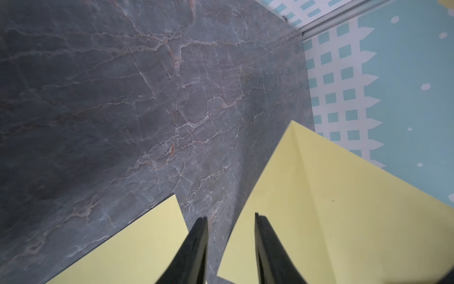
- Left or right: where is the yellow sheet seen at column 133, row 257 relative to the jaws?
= left
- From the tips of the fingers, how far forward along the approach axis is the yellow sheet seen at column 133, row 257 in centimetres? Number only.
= 0.5
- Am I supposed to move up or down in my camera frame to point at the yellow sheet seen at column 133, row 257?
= down
